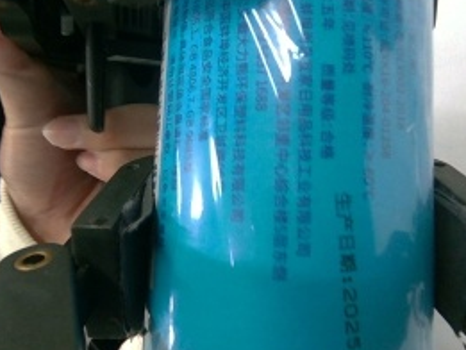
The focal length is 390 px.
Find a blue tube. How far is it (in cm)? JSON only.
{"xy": [291, 291], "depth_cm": 6.1}
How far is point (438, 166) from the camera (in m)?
0.088
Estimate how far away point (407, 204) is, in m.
0.068
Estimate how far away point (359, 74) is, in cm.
6.5
